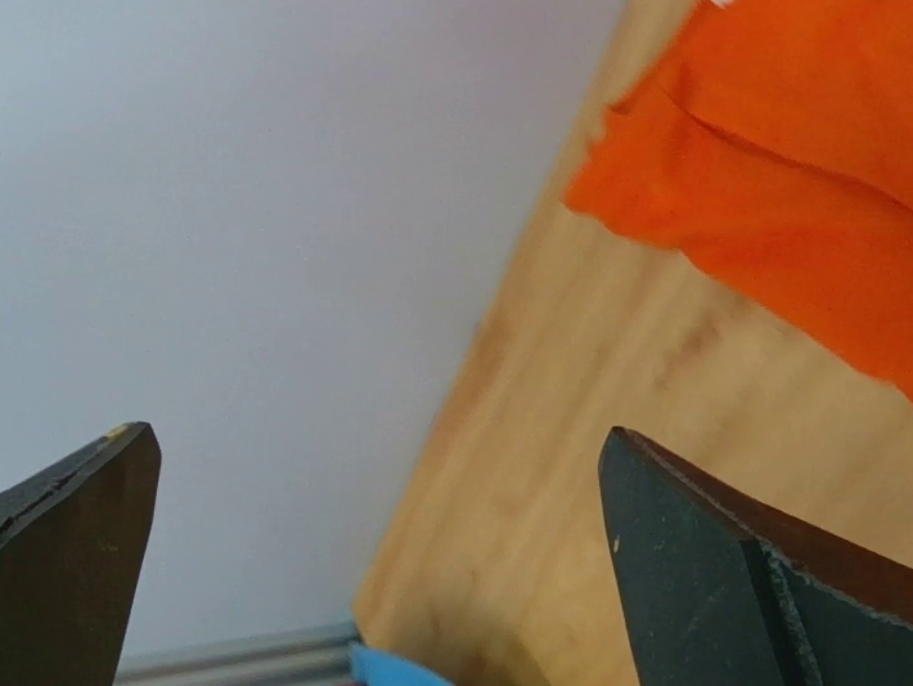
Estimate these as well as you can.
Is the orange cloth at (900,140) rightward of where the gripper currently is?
yes
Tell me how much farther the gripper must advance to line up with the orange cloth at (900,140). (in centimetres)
approx. 15 cm
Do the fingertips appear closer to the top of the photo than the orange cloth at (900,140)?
no
